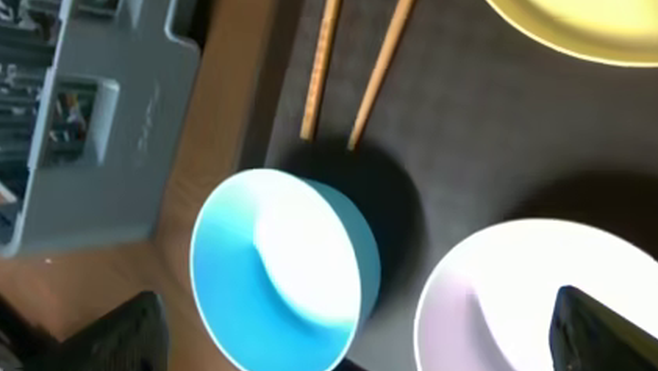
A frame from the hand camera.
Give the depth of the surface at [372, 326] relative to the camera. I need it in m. About 0.307 m from the camera.
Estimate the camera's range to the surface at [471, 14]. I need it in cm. Its depth is about 25.8 cm.
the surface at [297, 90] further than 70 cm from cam No
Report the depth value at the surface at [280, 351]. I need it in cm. Roughly 31.2 cm from the viewpoint.
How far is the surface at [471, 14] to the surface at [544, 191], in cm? I'd say 9.8 cm.
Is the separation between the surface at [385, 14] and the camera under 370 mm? Yes
